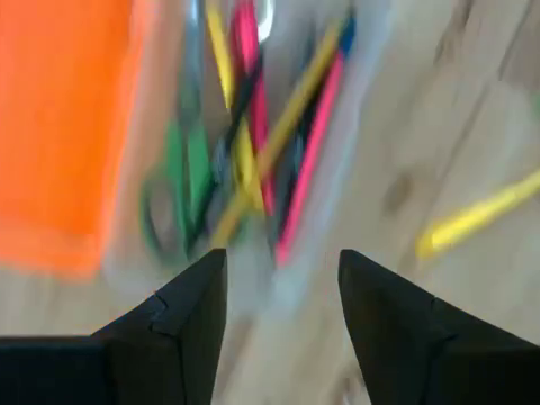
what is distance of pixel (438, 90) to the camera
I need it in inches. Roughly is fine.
It's about 10 inches away.
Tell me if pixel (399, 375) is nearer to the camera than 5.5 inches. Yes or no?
yes
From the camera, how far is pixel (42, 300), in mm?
268 millimetres, roughly.
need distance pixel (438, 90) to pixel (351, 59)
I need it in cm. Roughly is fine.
It comes to 7 centimetres.
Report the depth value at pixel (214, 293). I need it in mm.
That's 83 millimetres.
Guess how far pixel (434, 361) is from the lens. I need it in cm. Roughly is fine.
Around 6 centimetres.
